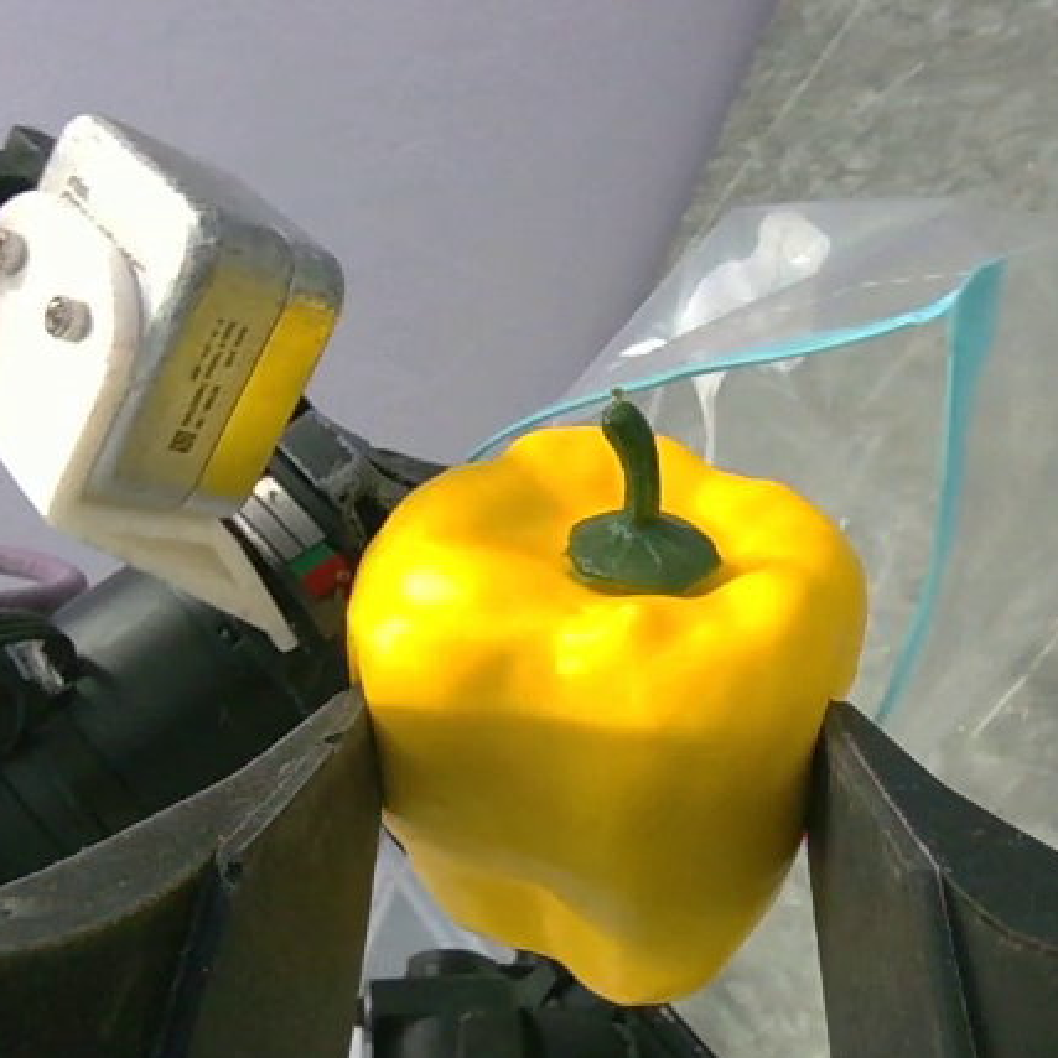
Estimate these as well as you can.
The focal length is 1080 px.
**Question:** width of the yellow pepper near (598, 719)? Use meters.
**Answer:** 0.061 meters

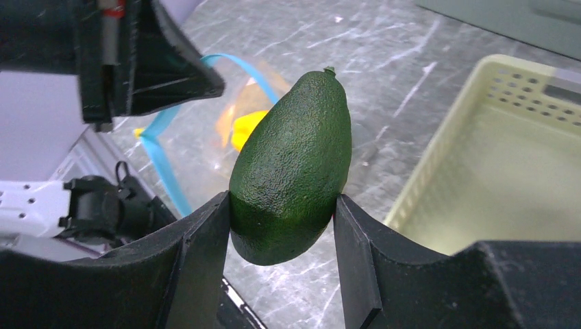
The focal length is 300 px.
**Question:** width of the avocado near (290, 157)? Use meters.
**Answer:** 0.052 meters

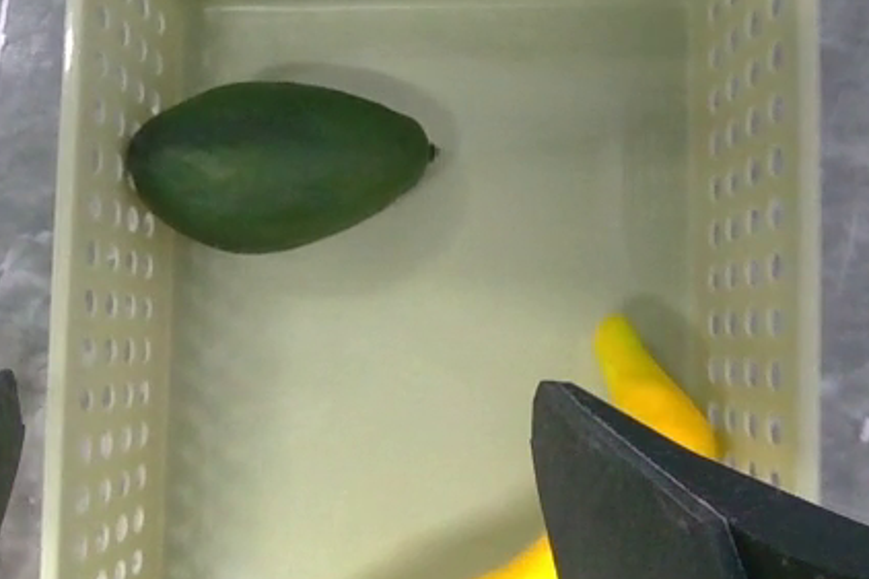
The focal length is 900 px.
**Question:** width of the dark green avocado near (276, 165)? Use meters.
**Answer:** 0.056 meters

